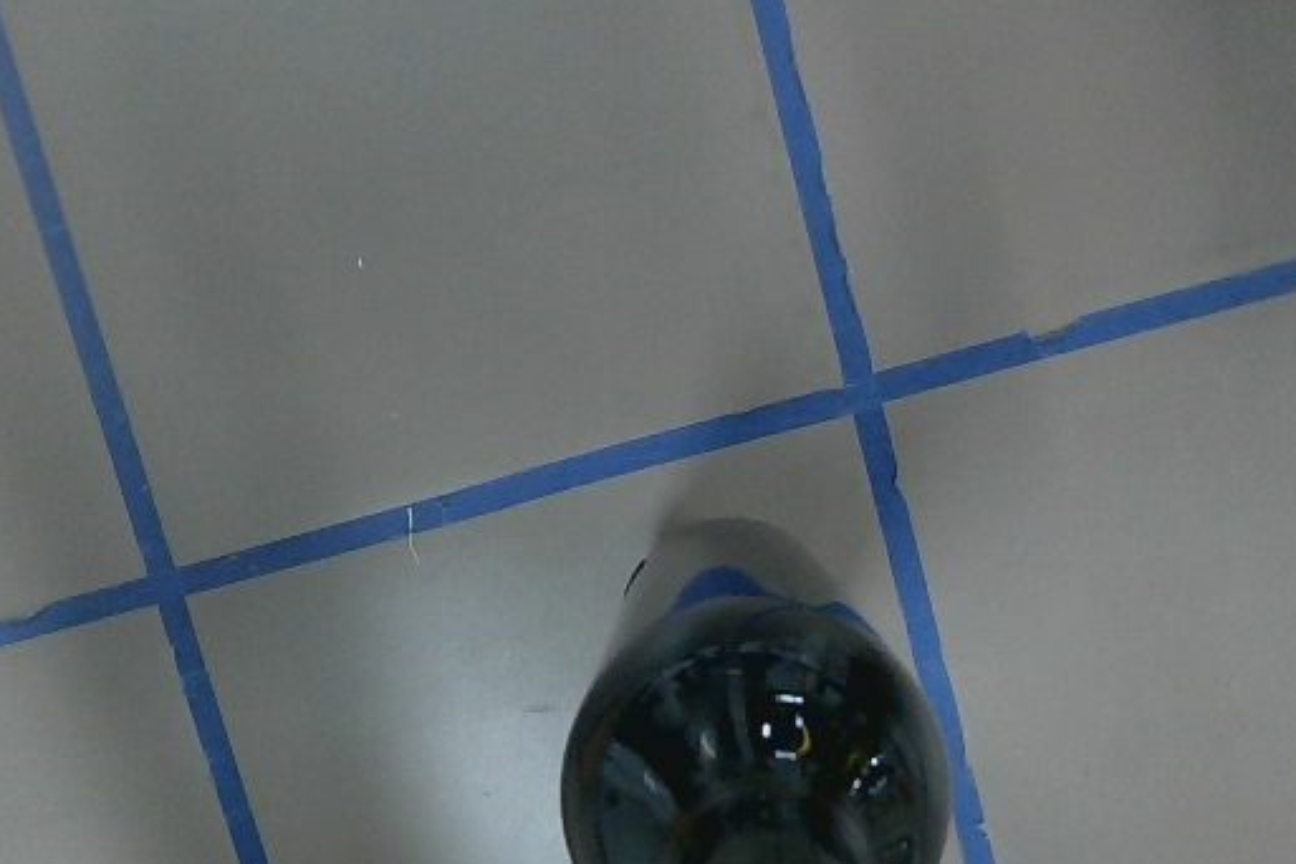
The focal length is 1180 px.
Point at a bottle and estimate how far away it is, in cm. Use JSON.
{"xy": [754, 776], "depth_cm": 18.6}
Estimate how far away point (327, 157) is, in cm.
37.7
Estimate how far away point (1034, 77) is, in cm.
36.3
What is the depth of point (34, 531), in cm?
39.7
